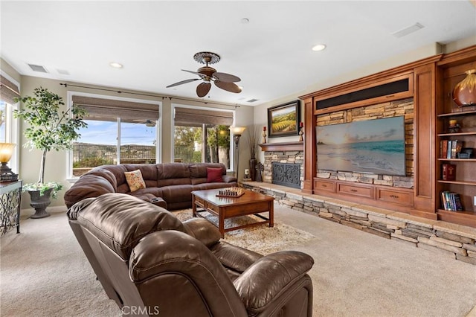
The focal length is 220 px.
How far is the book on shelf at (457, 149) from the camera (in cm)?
279.5
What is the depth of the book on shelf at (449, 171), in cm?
287.3
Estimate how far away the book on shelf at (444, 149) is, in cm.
290.4
